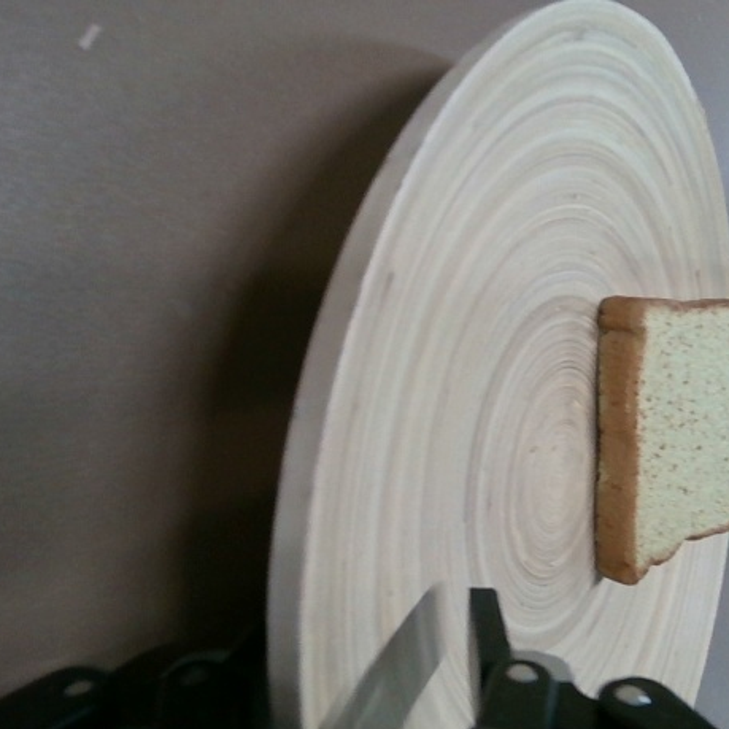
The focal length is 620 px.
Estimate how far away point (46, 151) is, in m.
0.102
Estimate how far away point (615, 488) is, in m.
0.249
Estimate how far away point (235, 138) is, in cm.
13.0
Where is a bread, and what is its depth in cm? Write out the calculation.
Position in the image: (694, 374)
Opposite edges: (693, 536), (696, 301)
Span in the image = sqrt((696 - 693)^2 + (536 - 301)^2) = 235 px
Actual span: about 10.4 cm
Depth = focal length * actual span / span in the image = 620 * 10.4 / 235 = 27.4 cm
